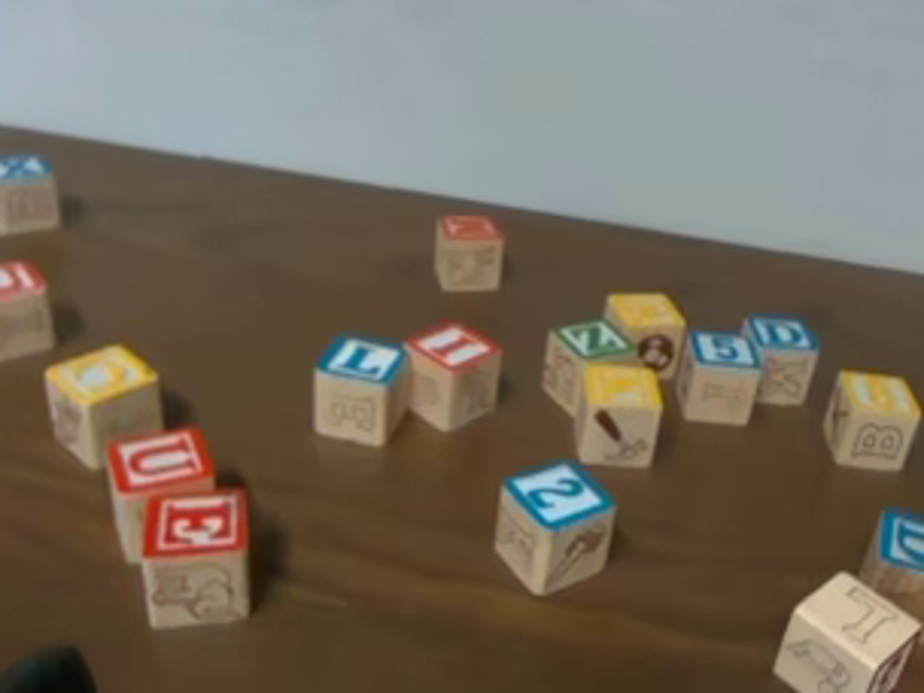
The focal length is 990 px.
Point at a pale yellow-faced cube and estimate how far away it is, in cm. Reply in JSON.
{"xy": [107, 408], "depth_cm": 35.6}
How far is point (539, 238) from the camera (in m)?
0.591
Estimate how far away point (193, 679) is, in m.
0.293
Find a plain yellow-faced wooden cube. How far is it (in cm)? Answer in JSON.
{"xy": [621, 402], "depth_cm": 39.6}
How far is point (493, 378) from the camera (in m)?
0.422
